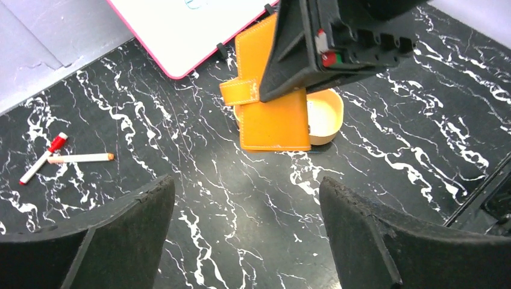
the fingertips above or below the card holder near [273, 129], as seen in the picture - Below
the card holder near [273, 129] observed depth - 8.2 in
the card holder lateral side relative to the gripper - Right
